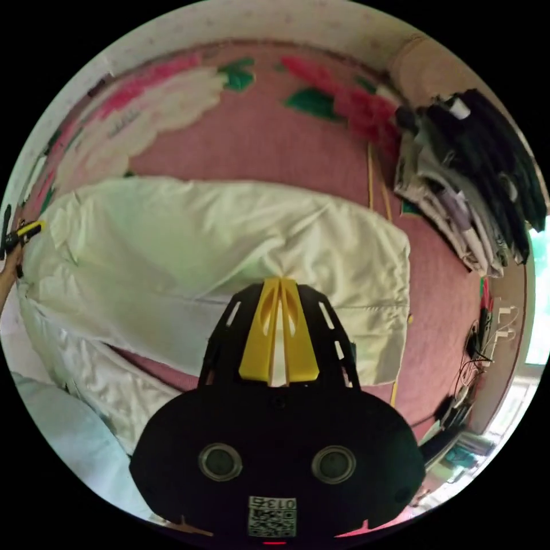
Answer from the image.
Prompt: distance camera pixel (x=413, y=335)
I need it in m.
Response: About 0.265 m.

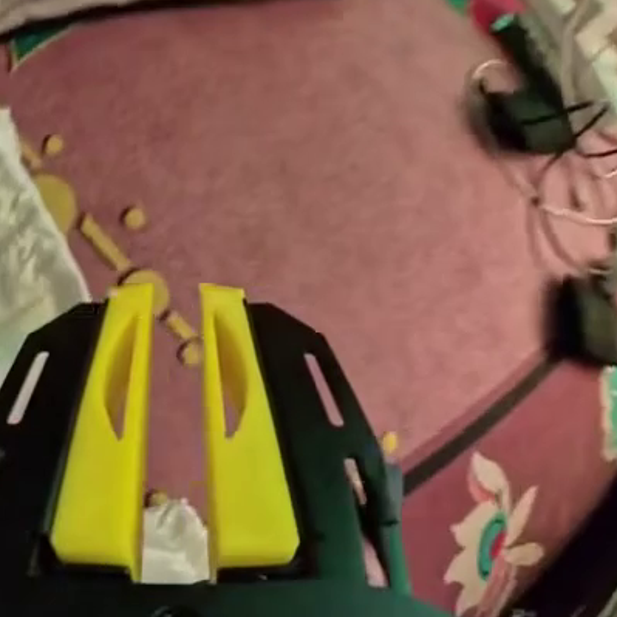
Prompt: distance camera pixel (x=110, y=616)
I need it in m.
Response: About 0.042 m.

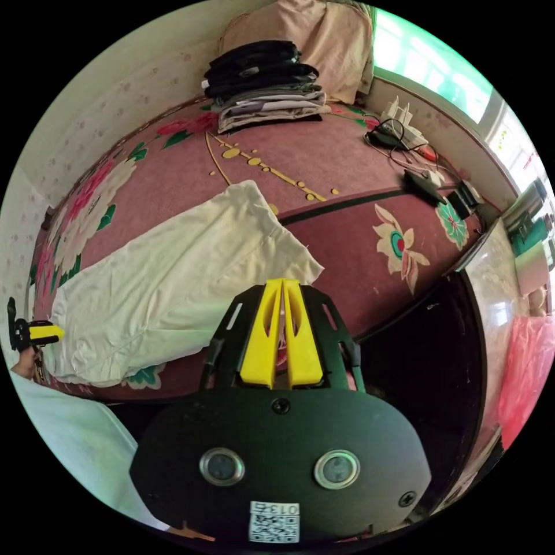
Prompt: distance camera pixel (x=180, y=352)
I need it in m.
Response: About 0.255 m.

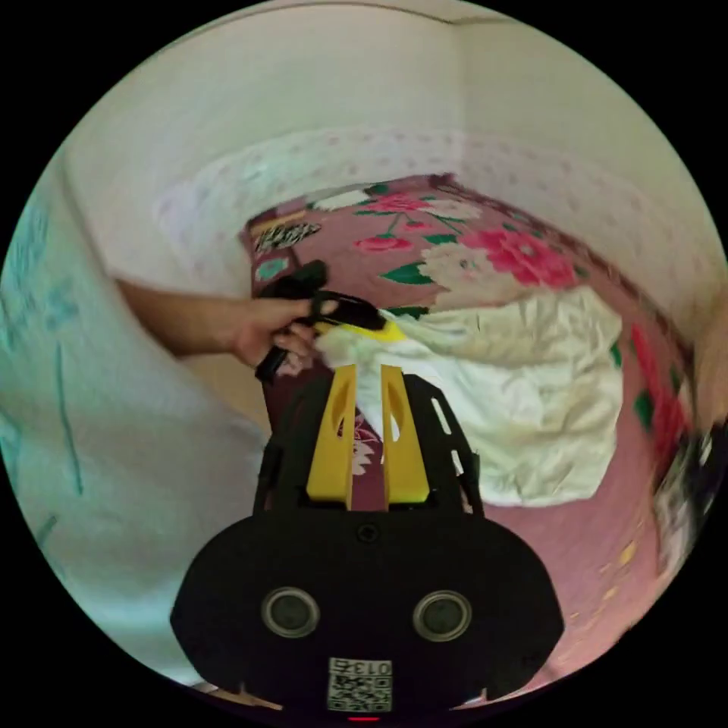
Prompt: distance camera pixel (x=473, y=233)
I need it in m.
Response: About 1.006 m.

